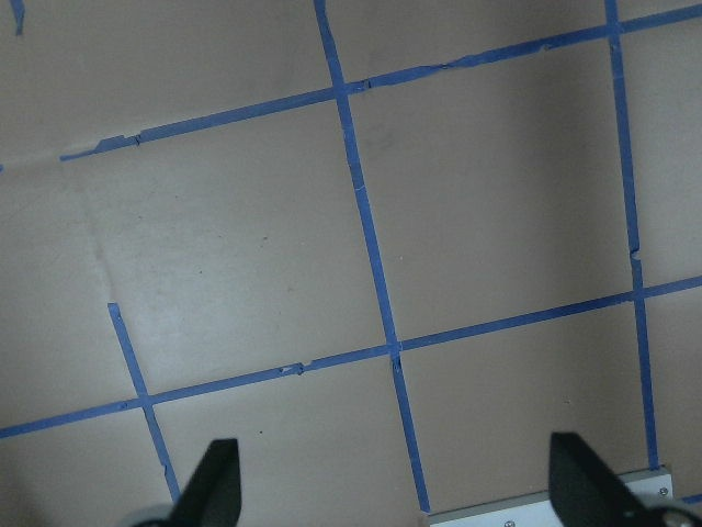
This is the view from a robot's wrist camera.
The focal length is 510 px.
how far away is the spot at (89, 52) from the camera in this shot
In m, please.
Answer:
Looks like 0.424 m.
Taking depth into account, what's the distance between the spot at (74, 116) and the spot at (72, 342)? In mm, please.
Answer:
About 206 mm, straight-line.
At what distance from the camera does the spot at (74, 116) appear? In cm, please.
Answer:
Roughly 43.5 cm.
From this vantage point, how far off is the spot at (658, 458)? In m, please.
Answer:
Roughly 0.525 m from the viewpoint.
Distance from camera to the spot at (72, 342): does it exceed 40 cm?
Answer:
yes
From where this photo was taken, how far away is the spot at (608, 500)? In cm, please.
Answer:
11.0 cm, roughly.
